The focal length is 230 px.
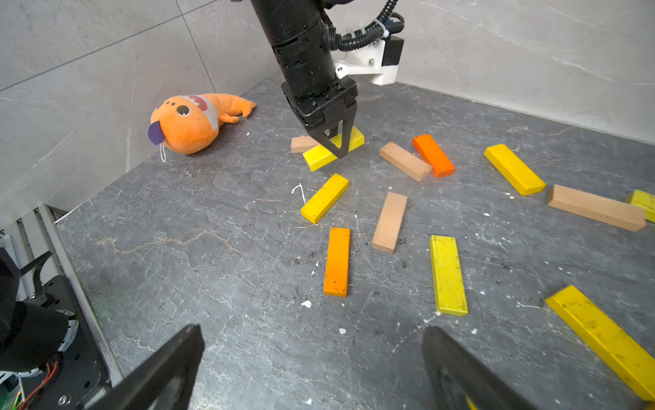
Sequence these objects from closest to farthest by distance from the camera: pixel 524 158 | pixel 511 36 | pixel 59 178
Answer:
pixel 524 158
pixel 511 36
pixel 59 178

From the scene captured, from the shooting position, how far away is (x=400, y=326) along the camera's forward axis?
0.866 ft

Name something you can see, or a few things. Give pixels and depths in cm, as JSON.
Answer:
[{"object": "tan stub", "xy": [301, 144], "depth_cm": 45.0}, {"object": "tan block", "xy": [389, 223], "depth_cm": 32.6}, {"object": "orange block", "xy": [337, 262], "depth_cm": 30.2}, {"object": "plush", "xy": [191, 122], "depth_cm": 43.5}, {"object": "gold block", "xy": [324, 198], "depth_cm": 36.5}, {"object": "lime block", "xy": [448, 275], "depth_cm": 27.6}]

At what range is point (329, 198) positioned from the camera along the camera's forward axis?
364mm

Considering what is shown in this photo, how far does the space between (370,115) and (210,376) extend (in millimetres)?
497

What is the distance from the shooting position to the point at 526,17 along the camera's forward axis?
1.293ft

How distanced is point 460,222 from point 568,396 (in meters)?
0.19

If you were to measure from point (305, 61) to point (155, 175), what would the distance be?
1.358 feet

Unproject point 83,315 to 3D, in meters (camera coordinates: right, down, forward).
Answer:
(-0.321, 0.143, 0.317)

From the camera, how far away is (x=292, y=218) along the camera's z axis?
14.49 inches

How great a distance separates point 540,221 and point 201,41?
2.519 feet

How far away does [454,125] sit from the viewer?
1.470ft

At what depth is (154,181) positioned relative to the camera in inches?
18.33

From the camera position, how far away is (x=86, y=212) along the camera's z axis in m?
0.44

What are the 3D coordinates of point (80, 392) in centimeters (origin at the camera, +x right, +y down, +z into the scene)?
(-26.1, 19.4, 25.4)

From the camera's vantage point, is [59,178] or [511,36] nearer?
[511,36]

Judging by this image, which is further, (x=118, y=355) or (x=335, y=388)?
(x=118, y=355)

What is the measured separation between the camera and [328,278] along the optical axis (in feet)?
0.95
